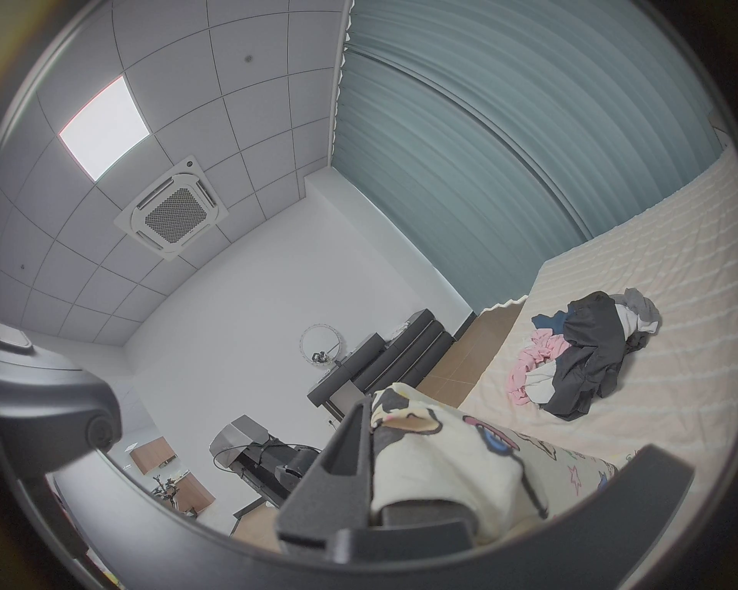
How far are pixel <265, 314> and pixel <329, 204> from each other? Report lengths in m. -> Just about 1.62 meters.
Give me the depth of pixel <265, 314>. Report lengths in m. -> The camera is 2.26 meters from pixel <265, 314>.
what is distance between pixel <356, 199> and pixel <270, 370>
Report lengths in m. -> Estimated: 2.41 meters.
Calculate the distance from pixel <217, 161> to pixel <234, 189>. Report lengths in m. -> About 0.42 meters apart.
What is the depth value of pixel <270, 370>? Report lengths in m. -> Somewhere near 2.11 meters.
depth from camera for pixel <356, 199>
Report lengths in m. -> Approximately 2.48 meters.
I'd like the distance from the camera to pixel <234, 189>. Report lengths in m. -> Roughly 1.77 meters from the viewpoint.
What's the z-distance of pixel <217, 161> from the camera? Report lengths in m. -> Roughly 1.36 meters from the viewpoint.
